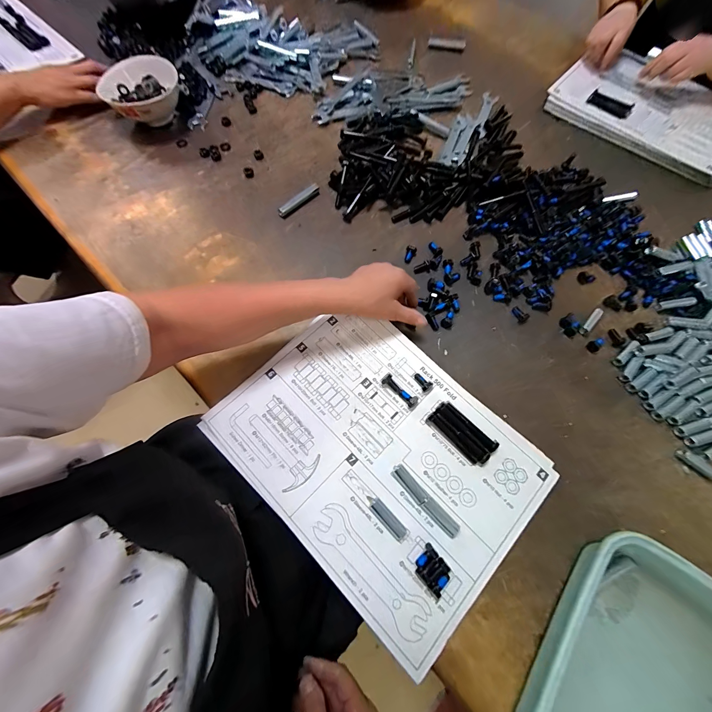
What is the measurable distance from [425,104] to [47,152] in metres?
0.75

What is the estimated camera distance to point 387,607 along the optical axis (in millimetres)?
326

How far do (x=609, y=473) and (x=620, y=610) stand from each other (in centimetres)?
15.1

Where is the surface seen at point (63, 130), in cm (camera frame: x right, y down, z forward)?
(-55.5, -42.8, 56.9)

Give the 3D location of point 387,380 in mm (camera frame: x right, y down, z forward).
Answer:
(42, 33, 403)

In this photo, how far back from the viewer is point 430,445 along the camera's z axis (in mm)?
388

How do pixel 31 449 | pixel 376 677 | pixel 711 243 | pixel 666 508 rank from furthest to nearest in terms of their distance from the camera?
1. pixel 376 677
2. pixel 711 243
3. pixel 666 508
4. pixel 31 449

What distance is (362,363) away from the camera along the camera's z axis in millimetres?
423

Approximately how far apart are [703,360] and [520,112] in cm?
61.6

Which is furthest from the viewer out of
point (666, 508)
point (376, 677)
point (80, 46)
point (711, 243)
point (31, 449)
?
point (376, 677)

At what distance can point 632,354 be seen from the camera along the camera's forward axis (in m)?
0.46

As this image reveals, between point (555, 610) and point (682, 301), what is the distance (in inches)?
20.14

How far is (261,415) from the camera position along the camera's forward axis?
1.281 ft

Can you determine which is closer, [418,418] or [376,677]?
[418,418]

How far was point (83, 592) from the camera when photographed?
0.17 meters

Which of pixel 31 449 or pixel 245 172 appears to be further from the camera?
pixel 245 172

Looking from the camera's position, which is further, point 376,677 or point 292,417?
point 376,677

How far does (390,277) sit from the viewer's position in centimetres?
38.3

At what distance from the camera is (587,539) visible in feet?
1.21

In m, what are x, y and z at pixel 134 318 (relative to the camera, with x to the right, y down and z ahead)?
(-0.199, -0.033, 0.269)

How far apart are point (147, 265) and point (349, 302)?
0.36 metres

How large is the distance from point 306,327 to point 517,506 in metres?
0.36

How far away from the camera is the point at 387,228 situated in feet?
1.76
